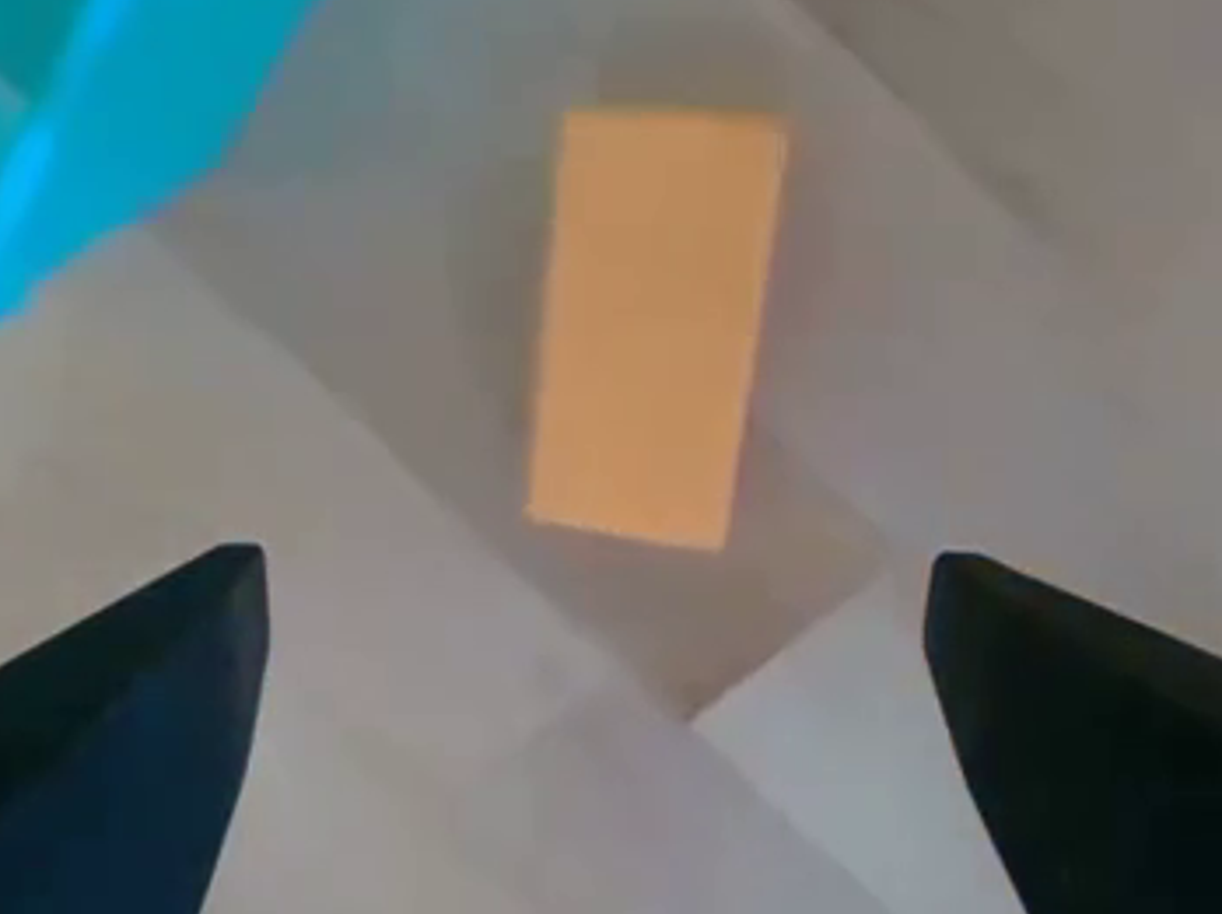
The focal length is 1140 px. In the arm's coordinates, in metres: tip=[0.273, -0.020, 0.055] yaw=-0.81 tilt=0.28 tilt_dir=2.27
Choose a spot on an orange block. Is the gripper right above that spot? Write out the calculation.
Orange block: pixel (660, 323)
Spot straight below the gripper: (687, 393)
Error right in the picture ~ -0.004 m
Error up in the picture ~ 0.011 m
Picture right, in the arm's axes = (cos(yaw), sin(yaw)) = (cos(-0.81), sin(-0.81)) = (0.689, -0.724)
Picture up, in the arm's axes = (-sin(yaw), cos(yaw)) = (0.724, 0.689)
Move = error right * picture right + error up * picture up = -0.004 * (0.689, -0.724) + 0.011 * (0.724, 0.689) = (0.005, 0.010) m
New position = tip + move = (0.273, -0.020) + (0.005, 0.010) = (0.278, -0.010) m
Length of the move = sqrt(0.005**2 + 0.010**2) = 0.011 m
Lined up (within 0.02 m)? 0.011 < 0.02, so yes
